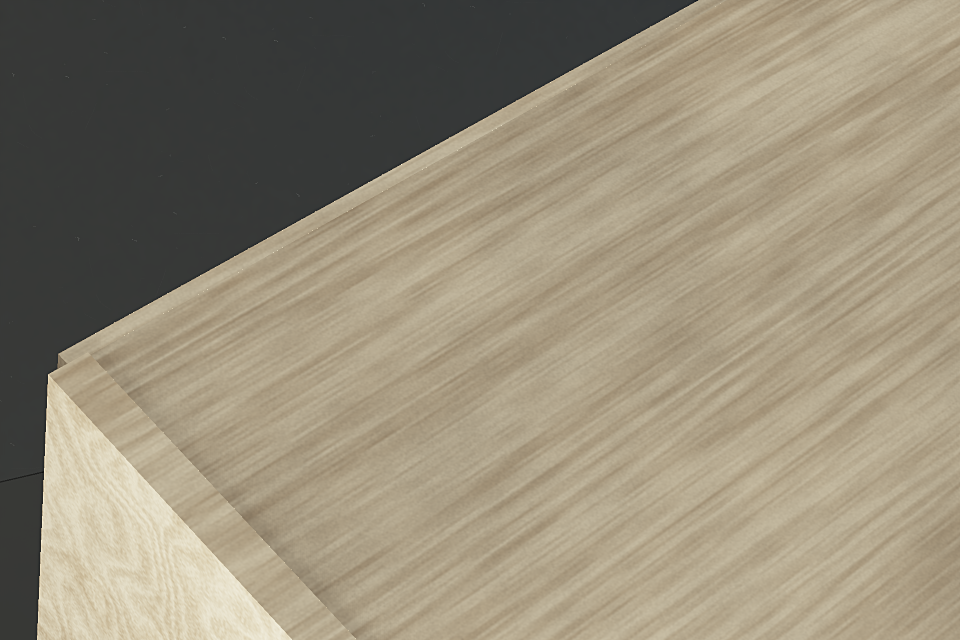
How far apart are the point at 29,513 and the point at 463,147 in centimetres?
38.6

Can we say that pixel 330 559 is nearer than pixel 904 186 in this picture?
Yes

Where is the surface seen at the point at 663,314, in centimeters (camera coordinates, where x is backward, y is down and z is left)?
(-55.0, -0.1, -4.1)

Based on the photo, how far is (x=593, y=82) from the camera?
0.593m

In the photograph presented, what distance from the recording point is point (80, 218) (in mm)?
2092

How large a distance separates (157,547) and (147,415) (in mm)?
28

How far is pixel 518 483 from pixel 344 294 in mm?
61

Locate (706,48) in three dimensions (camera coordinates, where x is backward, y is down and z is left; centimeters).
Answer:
(-60.7, -6.8, -5.6)

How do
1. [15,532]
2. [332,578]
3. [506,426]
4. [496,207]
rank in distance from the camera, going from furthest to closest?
[15,532] > [496,207] > [506,426] > [332,578]

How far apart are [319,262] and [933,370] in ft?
0.462

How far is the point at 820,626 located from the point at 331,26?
1.831 m

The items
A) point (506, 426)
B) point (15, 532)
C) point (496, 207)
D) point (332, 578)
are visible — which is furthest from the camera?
point (15, 532)

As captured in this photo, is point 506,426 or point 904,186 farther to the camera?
point 904,186

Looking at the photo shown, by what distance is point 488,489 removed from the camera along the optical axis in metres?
0.511

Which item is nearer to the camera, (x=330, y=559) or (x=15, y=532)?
(x=330, y=559)

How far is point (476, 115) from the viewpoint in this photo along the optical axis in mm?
2247

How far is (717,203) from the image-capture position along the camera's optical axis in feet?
1.884

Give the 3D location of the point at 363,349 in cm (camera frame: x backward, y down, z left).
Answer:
(-52.9, 0.6, 2.5)

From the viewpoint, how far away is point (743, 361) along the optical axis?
1.787ft

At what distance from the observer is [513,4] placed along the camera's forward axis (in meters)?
2.349

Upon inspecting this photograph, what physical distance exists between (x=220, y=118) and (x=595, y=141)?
5.376 feet

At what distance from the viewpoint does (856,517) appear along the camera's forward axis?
1.714 feet

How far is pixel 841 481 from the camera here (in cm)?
52.8
